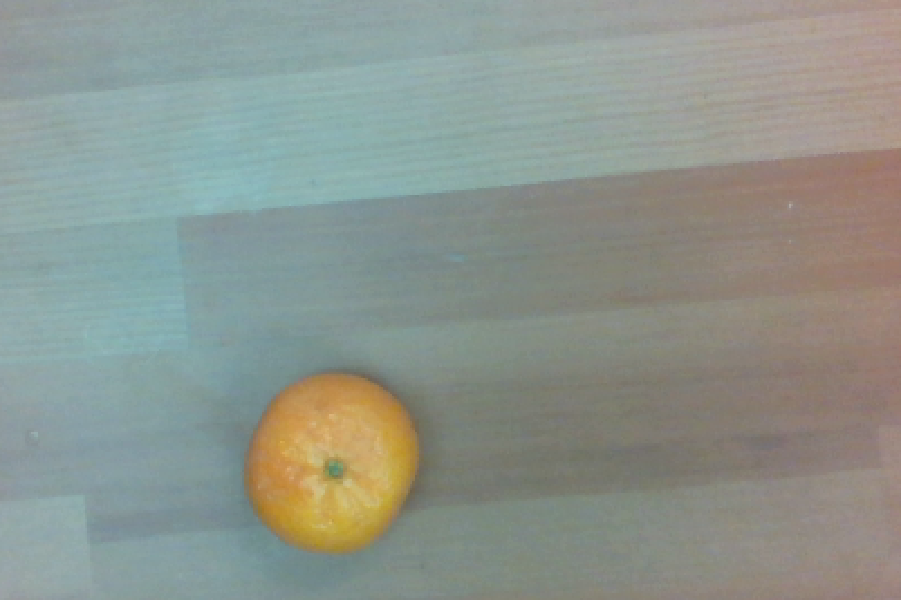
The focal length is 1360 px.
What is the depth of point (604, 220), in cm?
41.3
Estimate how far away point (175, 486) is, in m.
0.416
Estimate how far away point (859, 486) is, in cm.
41.0
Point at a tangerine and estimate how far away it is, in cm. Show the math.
Location: (335, 439)
Opposite edges: (291, 543), (372, 381)
Apparent size = sqrt((372 - 291)**2 + (543 - 381)**2) = 181 px
Physical size ~ 5.2 cm
Depth = focal length * physical size / apparent size = 1360 * 5.2 / 181 = 39.1 cm
